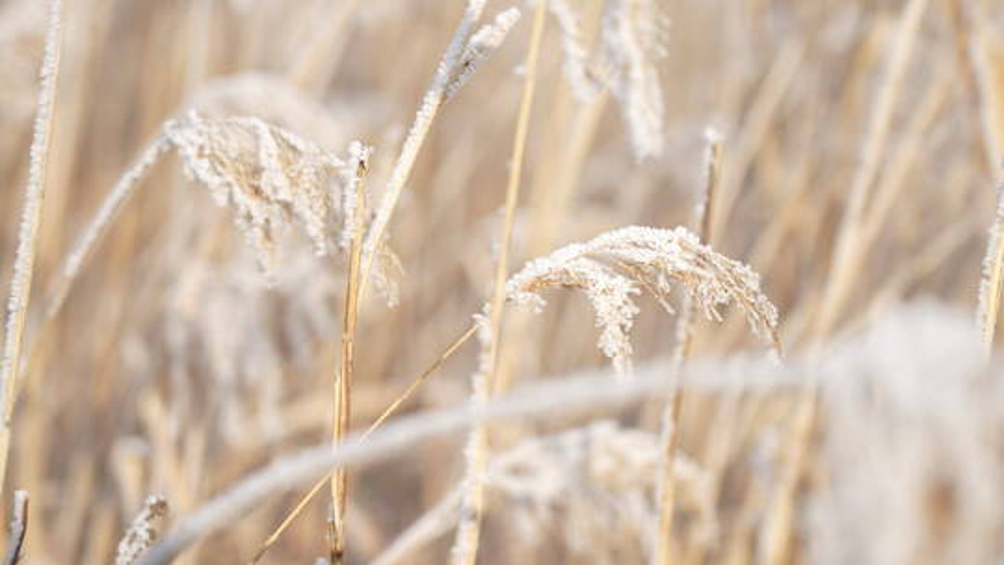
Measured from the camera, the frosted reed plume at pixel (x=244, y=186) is 99.9 cm away.
